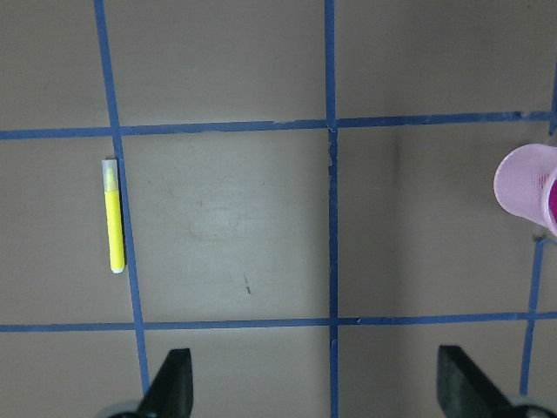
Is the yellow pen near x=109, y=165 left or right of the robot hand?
Left.
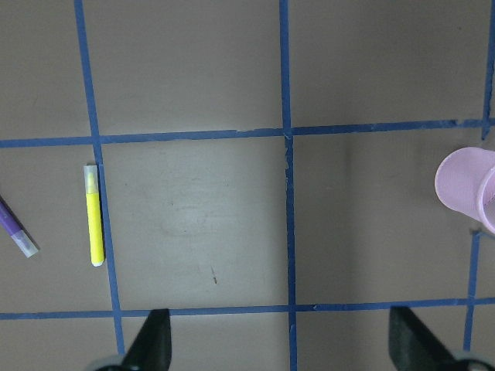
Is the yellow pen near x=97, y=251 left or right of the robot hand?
Left.
